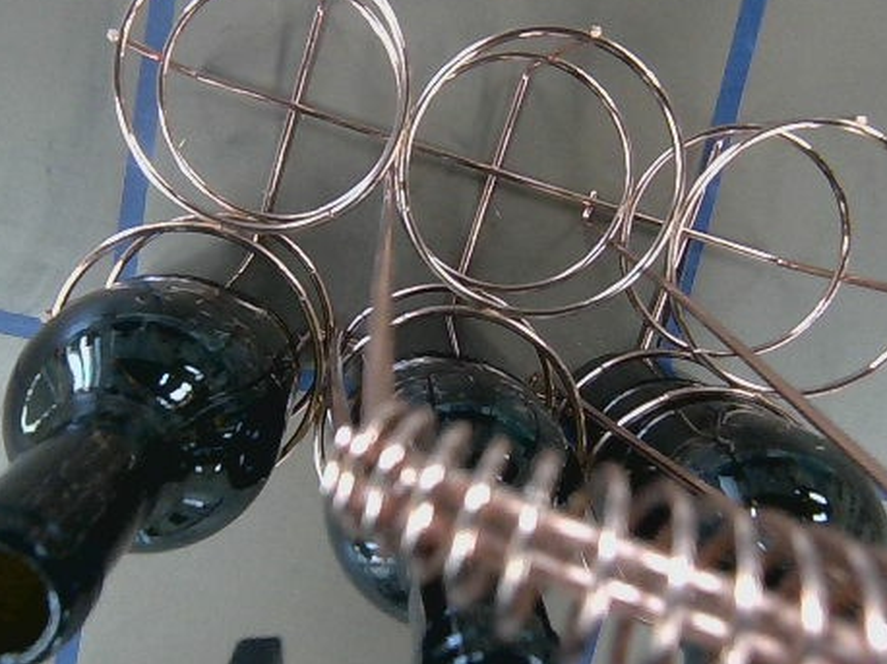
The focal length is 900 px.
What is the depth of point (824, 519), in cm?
23.9
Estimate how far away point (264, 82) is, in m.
0.37
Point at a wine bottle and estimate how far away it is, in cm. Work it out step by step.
Position in the image: (150, 395)
Opposite edges: (4, 431), (205, 535)
Apparent size = √((205 − 4)² + (535 − 431)²) = 226 px
True size ≈ 5.9 cm
Distance from the camera = focal length × true size ÷ apparent size = 900 × 5.9 ÷ 226 = 23.5 cm
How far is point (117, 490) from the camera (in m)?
0.17
